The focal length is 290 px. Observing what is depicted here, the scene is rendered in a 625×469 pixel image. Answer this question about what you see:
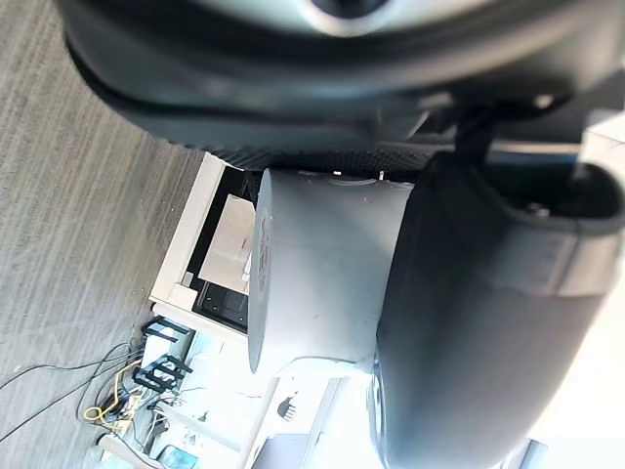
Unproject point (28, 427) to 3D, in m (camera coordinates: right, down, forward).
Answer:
(-1.043, 0.626, 0.986)

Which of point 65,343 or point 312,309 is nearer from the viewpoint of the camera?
point 312,309

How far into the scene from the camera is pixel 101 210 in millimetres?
975

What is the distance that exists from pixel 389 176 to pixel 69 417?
1.655 metres

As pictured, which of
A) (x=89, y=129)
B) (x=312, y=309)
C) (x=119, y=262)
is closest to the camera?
(x=312, y=309)

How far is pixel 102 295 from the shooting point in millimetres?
1109

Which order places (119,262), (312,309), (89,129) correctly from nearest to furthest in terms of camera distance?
1. (312,309)
2. (89,129)
3. (119,262)

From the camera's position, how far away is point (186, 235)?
135.1 centimetres

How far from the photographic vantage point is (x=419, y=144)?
61mm

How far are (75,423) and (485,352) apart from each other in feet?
5.678

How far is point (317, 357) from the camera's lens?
7.9cm

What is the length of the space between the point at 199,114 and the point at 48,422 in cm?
158.9

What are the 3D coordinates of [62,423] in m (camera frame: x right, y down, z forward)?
(-1.047, 0.692, 1.131)

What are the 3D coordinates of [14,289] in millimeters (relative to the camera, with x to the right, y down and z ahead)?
(-878, 115, 804)

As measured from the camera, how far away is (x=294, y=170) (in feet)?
0.320

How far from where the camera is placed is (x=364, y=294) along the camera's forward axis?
0.079m

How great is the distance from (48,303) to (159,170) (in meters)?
0.582

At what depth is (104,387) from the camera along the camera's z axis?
4.251 ft

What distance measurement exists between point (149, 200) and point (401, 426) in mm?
1332

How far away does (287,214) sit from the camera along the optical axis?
0.279 feet

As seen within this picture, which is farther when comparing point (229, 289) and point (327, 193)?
point (229, 289)

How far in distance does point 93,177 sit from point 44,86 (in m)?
0.273

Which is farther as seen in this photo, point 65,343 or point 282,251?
point 65,343
